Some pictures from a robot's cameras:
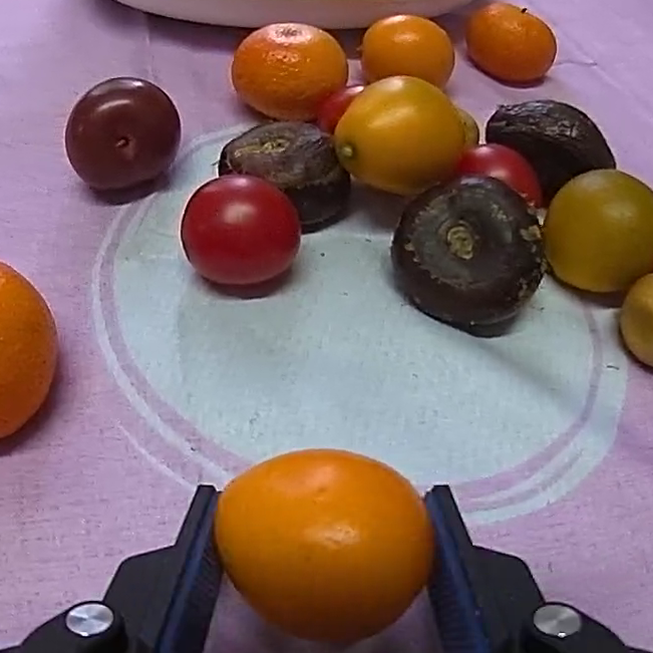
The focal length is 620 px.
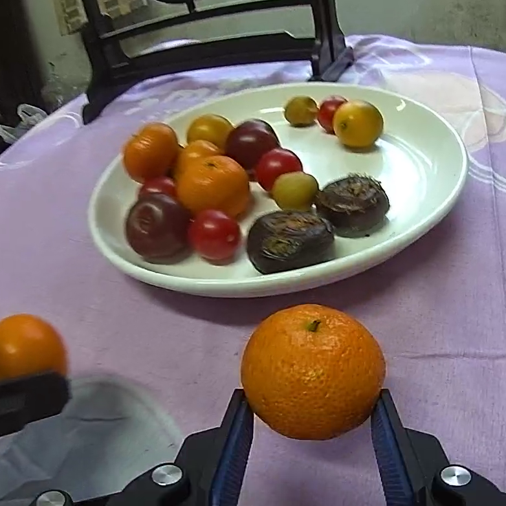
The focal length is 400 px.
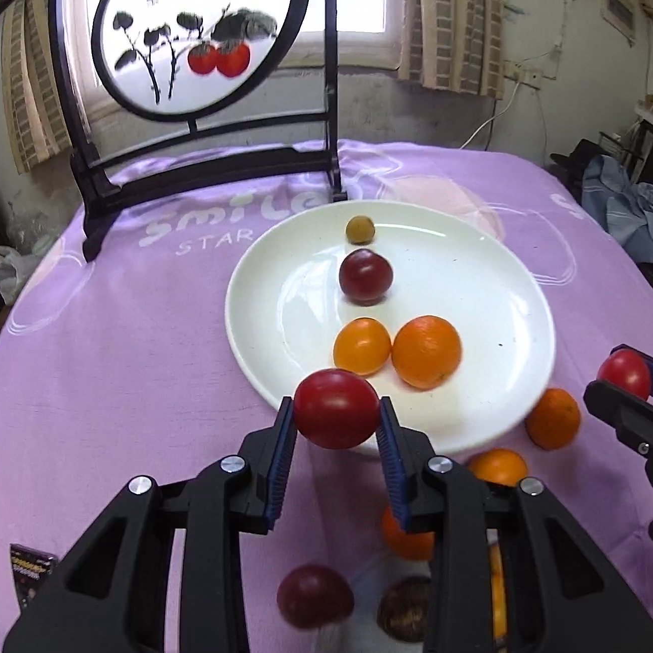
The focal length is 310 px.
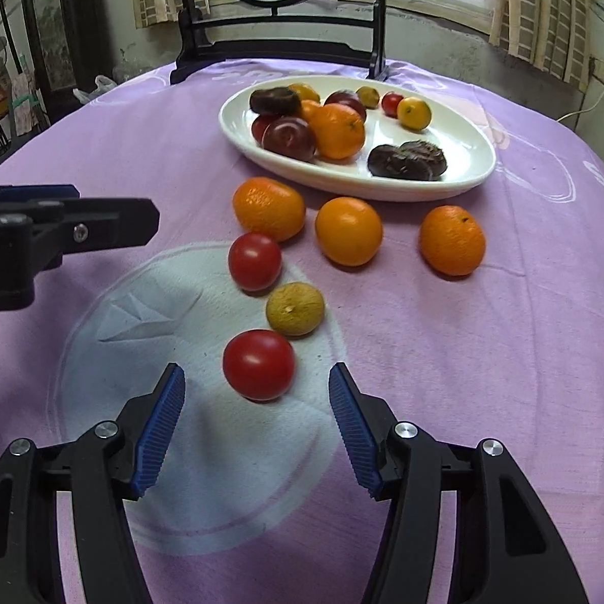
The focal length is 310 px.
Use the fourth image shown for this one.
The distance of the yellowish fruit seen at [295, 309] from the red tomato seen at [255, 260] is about 0.034 m.
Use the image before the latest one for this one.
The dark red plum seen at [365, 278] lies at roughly 0.224 m from the camera.
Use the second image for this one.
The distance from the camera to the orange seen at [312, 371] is 0.106 m.
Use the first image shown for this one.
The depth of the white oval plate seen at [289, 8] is 0.234 m.
